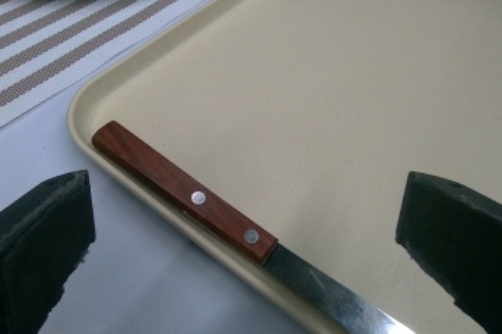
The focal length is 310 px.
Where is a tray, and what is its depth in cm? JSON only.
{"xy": [311, 92], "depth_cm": 19.0}
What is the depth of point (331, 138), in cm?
17.1
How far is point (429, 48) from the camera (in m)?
0.224
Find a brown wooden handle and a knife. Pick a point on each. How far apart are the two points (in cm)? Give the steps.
Brown wooden handle: at (117, 143), depth ≈ 14.8 cm
Knife: at (360, 317), depth ≈ 11.6 cm
Gap in the image plane ≈ 12.1 cm
Depth gap = 14.8 - 11.6 = 3.2 cm
Total distance = √(gap in the image plane² + depth gap²) = √(12.1² + 3.2²) = 12.5 cm
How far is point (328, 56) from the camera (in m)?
0.210
